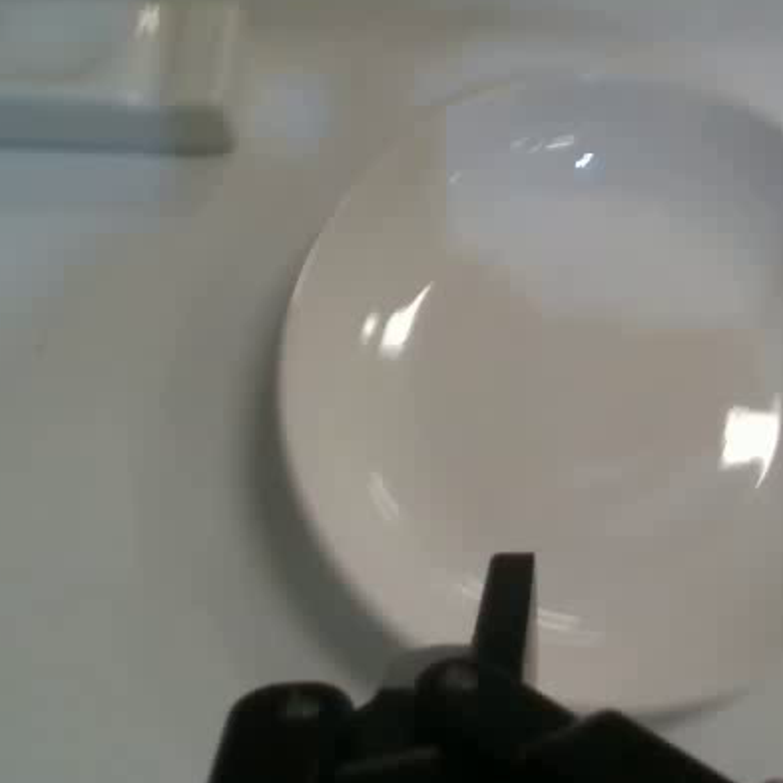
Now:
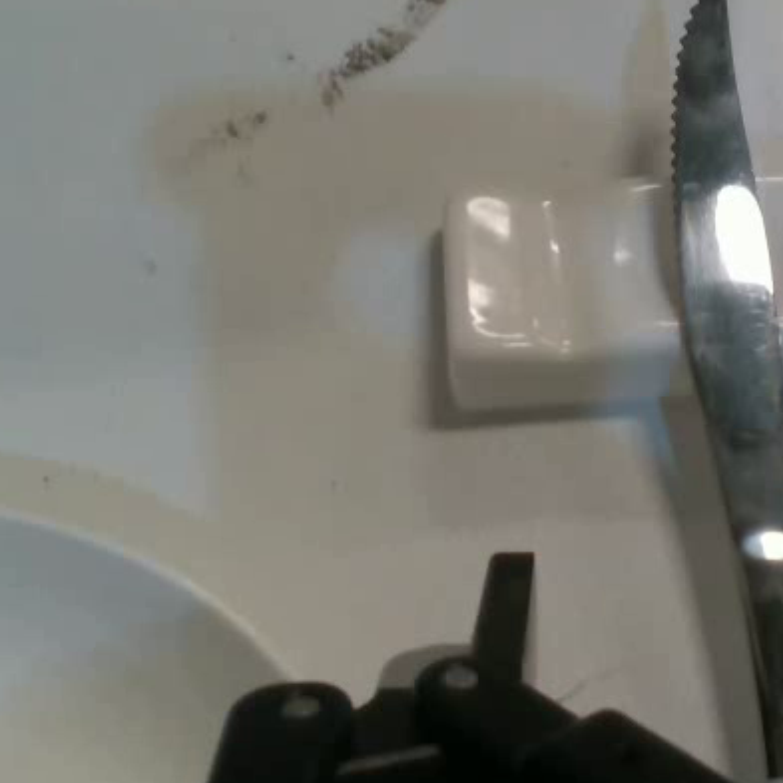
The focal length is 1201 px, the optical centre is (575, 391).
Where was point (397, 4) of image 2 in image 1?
out of view
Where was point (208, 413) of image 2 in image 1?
[768, 77]
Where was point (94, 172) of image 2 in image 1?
out of view
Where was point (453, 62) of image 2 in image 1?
out of view
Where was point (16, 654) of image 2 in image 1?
[695, 174]
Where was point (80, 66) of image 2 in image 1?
out of view
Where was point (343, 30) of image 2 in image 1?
out of view
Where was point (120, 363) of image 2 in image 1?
[719, 42]
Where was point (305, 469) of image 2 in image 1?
out of view
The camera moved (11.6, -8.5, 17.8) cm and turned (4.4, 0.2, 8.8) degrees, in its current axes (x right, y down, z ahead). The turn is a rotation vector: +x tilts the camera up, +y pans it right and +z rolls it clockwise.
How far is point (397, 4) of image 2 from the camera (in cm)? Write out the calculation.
Same point in image 1: out of view, so can't triangulate
Depth by eye ≈ 26.7 cm
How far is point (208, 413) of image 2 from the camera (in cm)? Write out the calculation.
Same point in image 1: (768, 77)
Lens distortion: small
Without the rotation = (768, 77) rotated by (-4.4, -0.2, -8.8) degrees = (718, 149)
Disparity in x = 718 - 208 = 510 px
Pixels from centre = 718 - 575 = 143 px
Depth = (focal length × move right - pixels from centre × move ahead) / disparity = (1201 × 11.6 - 143 × 17.8) / 510 = (13931.6 - 2545.4) / 510 = 11386.2 / 510 = 22.3 cm
